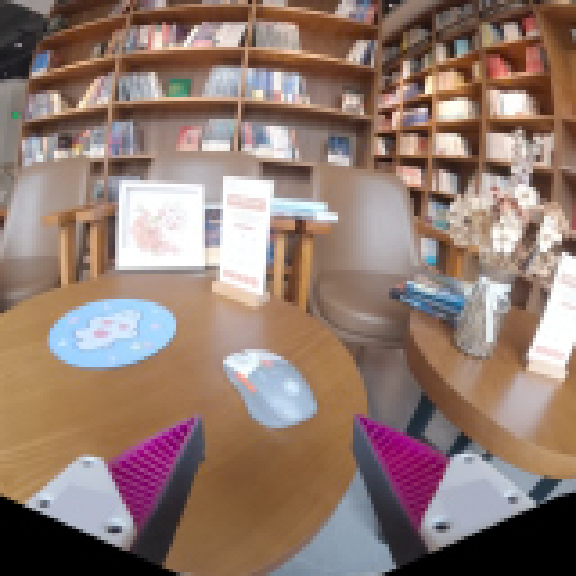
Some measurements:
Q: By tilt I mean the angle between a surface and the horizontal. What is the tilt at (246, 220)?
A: 90°
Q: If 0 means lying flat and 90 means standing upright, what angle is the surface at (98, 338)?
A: 1°
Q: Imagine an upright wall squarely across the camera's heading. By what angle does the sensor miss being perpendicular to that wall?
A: 69°
